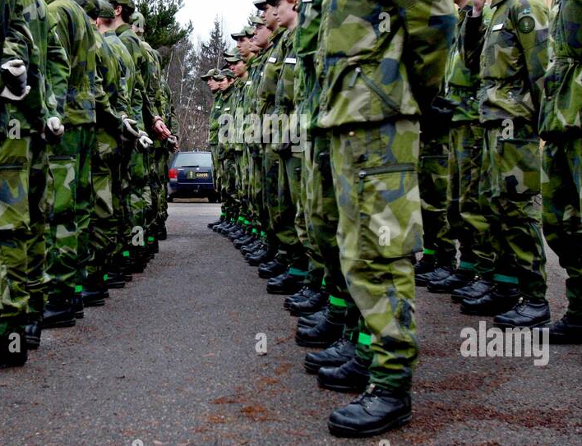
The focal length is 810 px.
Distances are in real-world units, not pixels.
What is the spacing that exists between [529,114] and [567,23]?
3.17ft

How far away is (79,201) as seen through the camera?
19.8ft

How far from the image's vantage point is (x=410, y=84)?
3519 millimetres

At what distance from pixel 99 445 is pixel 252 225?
7.76m

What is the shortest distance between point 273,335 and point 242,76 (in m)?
6.82

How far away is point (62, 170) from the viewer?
552 cm

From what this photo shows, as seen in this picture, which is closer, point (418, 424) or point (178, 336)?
point (418, 424)

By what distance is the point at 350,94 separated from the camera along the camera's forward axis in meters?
3.43

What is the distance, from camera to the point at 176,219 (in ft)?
56.5

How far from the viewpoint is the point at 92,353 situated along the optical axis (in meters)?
4.72

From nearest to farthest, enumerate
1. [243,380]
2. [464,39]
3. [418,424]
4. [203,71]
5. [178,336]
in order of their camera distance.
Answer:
[418,424]
[243,380]
[178,336]
[464,39]
[203,71]

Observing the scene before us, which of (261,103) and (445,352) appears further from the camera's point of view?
(261,103)

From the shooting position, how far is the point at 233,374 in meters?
4.20

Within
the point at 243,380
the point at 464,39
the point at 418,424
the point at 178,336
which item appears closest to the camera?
the point at 418,424

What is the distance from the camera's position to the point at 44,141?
15.6ft

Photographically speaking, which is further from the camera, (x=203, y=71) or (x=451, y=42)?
(x=203, y=71)

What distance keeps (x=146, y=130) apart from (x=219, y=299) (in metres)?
3.05

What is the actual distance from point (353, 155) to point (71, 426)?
162cm

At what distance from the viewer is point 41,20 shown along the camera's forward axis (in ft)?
15.7

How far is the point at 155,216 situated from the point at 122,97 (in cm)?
298

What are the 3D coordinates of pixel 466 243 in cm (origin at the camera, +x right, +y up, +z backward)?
(147, -17, -684)

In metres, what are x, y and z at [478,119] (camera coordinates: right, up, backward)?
(1.51, 0.84, -6.52)

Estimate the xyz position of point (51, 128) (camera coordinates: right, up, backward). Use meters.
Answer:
(-1.36, 0.54, -4.51)
